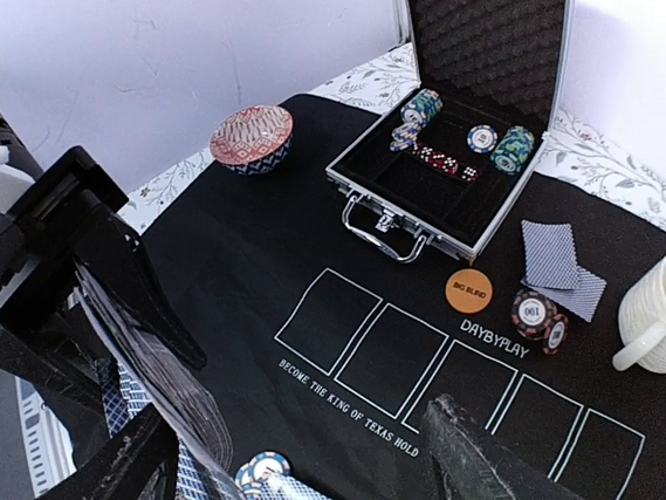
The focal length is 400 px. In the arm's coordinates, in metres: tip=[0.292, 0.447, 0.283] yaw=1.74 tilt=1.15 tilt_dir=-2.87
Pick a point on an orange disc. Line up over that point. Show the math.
Orange disc: at (469, 288)
Going straight down, the gripper lands at: (371, 471)
Error right in the picture: about 0.118 m
Error up in the picture: about 0.161 m
Picture right, in the arm's axes = (cos(yaw), sin(yaw)) = (cos(1.74), sin(1.74)) = (-0.168, 0.986)
Picture up, in the arm's axes = (-sin(yaw), cos(yaw)) = (-0.986, -0.168)
Move = error right * picture right + error up * picture up = 0.118 * (-0.168, 0.986) + 0.161 * (-0.986, -0.168) = (-0.179, 0.089) m
New position = tip + move = (0.292, 0.447) + (-0.179, 0.089) = (0.113, 0.536) m
Distance to move = sqrt((-0.179)^2 + 0.089^2) = 0.200 m
Lined up before moving (within 0.02 m)? 0.200 >= 0.02, so no
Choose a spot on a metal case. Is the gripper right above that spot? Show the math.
Metal case: at (393, 218)
Going straight down, the gripper lands at: (371, 471)
Error right in the picture: about 0.053 m
Error up in the picture: about 0.247 m
Picture right, in the arm's axes = (cos(yaw), sin(yaw)) = (cos(1.74), sin(1.74)) = (-0.168, 0.986)
Picture up, in the arm's axes = (-sin(yaw), cos(yaw)) = (-0.986, -0.168)
Move = error right * picture right + error up * picture up = 0.053 * (-0.168, 0.986) + 0.247 * (-0.986, -0.168) = (-0.252, 0.011) m
New position = tip + move = (0.292, 0.447) + (-0.252, 0.011) = (0.040, 0.458) m
Distance to move = sqrt((-0.252)^2 + 0.011^2) = 0.252 m
Lined up (within 0.02 m)? 0.252 >= 0.02, so no
